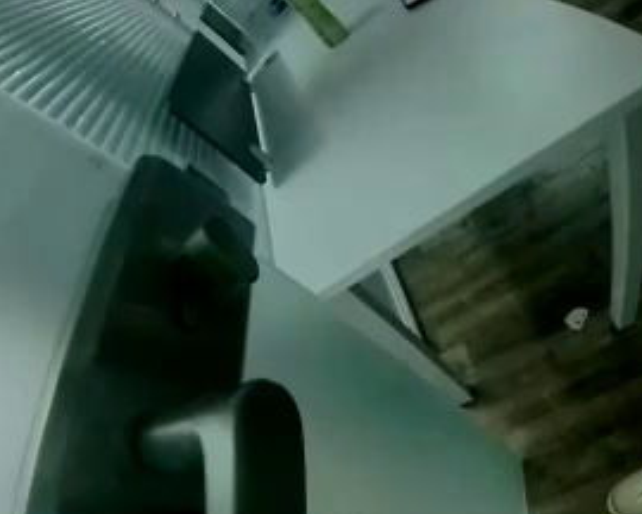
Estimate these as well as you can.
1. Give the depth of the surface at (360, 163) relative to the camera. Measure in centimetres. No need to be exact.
56
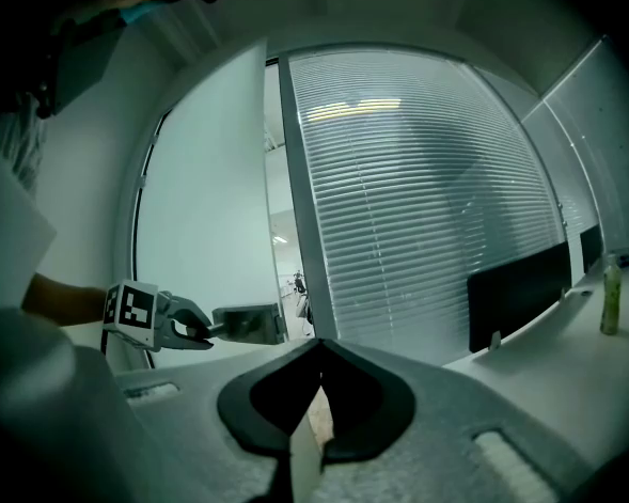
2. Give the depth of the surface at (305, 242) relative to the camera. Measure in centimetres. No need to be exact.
42
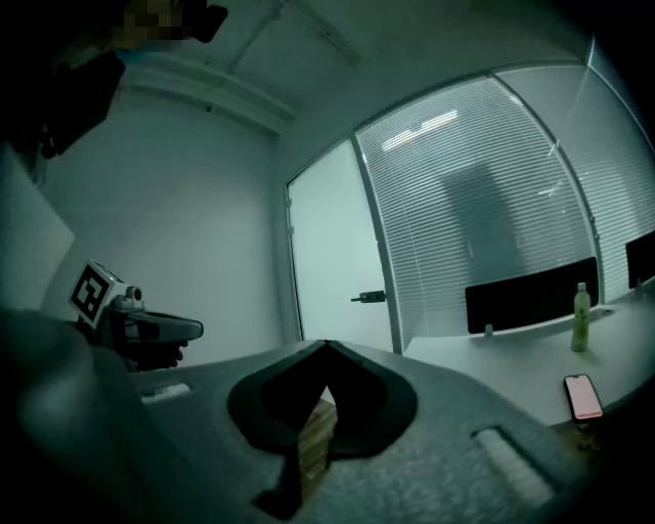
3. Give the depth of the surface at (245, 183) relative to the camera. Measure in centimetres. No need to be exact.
154
